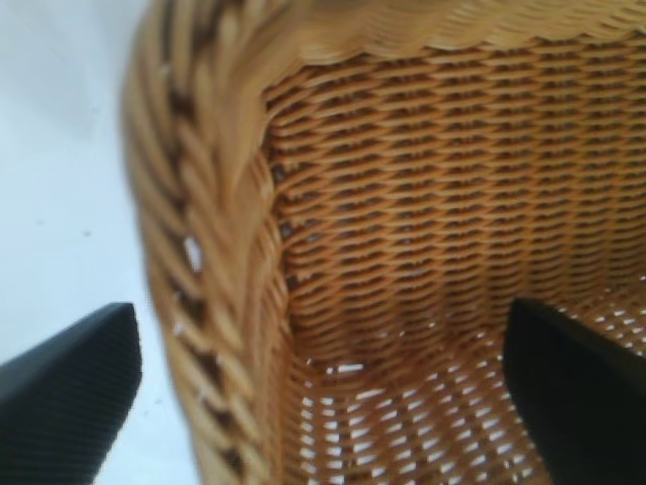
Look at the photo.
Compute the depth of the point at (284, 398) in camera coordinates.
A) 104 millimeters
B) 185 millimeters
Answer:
B
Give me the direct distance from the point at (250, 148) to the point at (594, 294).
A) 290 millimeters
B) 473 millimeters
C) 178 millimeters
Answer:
C
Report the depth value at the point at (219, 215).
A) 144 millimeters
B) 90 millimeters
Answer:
B
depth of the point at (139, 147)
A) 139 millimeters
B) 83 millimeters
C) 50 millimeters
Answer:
B
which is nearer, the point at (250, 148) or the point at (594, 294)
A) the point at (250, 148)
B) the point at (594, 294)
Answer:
A
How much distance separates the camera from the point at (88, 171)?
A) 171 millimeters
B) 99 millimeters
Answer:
A
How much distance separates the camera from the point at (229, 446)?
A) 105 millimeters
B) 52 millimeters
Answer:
A
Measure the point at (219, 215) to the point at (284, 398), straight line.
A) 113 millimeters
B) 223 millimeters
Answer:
A
